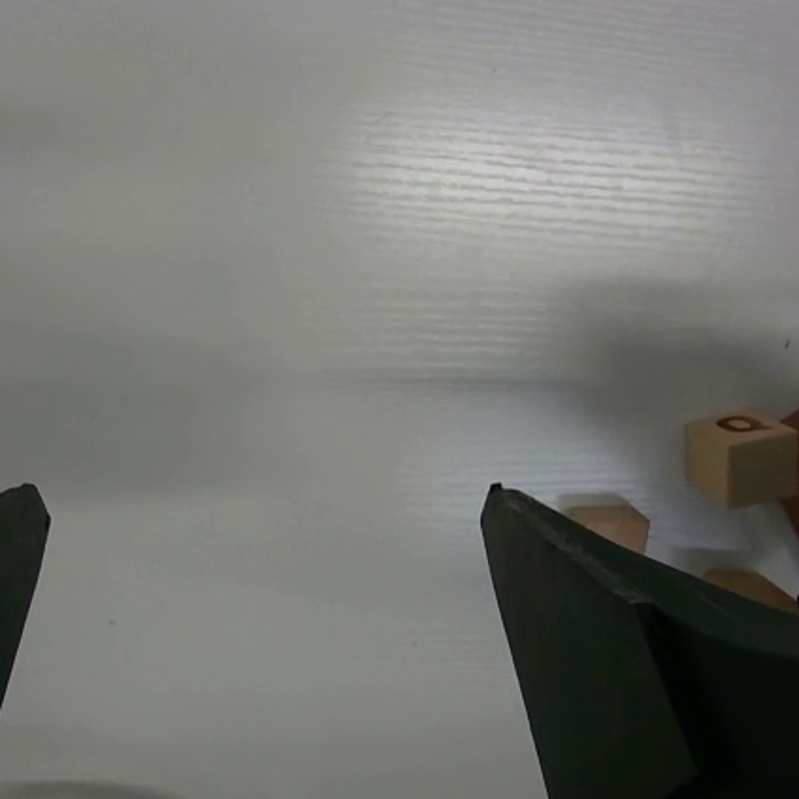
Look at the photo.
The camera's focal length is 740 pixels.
left or right: which way does the tan block at (619,522) go to reach the smaller cube at (741,455)? Answer: Right.
After a forward step of 100 millimetres, would the gripper's fingertips sit beyond the tan block at (619,522)? Answer: Yes.
